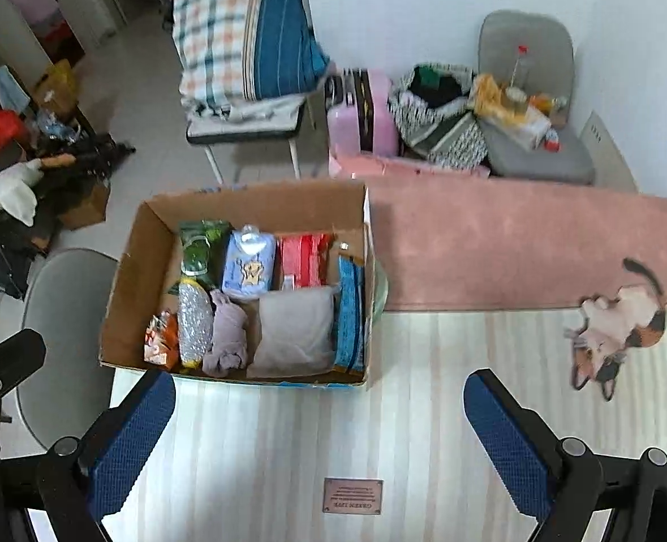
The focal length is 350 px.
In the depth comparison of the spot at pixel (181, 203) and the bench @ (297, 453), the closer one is the bench @ (297, 453).
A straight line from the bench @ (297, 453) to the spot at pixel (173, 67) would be 284.6 centimetres long.
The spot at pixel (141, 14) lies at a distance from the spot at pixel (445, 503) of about 516.7 centimetres.
